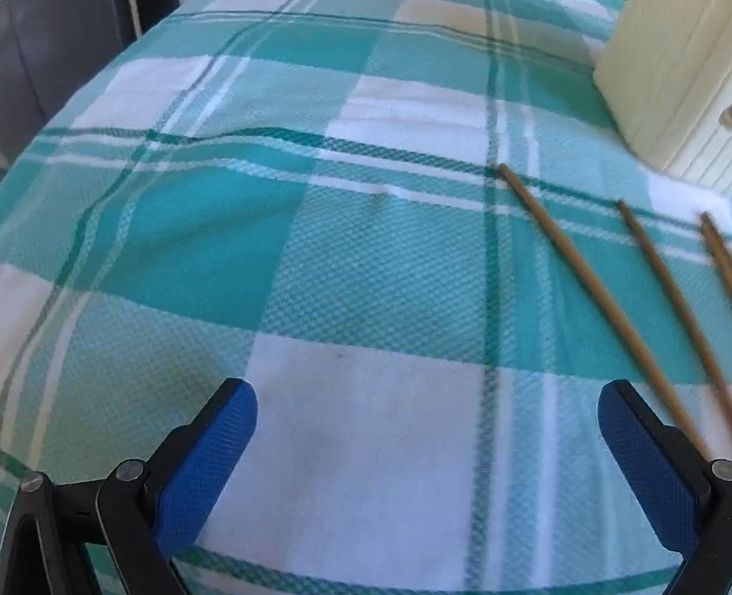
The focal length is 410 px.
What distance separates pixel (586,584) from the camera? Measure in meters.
The estimated depth of pixel (586,584) from the camera is 0.092 meters.

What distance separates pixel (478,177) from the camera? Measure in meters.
The estimated depth of pixel (478,177) from the camera is 0.176 meters.

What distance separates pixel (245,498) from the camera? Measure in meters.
The estimated depth of pixel (245,498) from the camera is 0.108 meters.

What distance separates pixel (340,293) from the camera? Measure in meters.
The estimated depth of pixel (340,293) from the camera is 0.144 meters.

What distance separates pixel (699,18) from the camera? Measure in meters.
The estimated depth of pixel (699,18) from the camera is 0.117 meters.

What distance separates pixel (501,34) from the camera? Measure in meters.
The estimated depth of pixel (501,34) from the camera is 0.268 meters.

